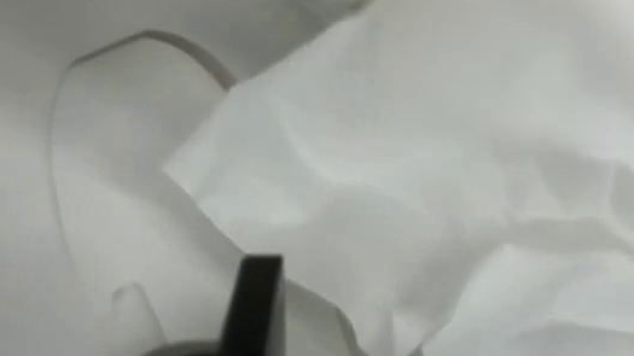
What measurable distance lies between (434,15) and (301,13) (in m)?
0.035

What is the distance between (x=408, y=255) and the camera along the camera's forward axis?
239 millimetres

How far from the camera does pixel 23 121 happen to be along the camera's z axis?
232 mm

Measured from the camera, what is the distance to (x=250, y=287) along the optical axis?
13.7 cm

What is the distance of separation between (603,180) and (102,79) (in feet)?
0.448

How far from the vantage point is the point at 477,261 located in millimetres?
239

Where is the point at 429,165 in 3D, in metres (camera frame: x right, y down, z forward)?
(0.030, -0.003, 0.236)

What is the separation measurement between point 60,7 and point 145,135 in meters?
0.038

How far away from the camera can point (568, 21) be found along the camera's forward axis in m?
0.235

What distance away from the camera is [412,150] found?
0.236 metres

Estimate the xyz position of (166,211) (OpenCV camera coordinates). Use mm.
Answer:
(-40, 9, 237)

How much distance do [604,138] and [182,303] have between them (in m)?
0.123

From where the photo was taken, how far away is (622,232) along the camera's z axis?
9.48 inches

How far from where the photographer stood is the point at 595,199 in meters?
0.240
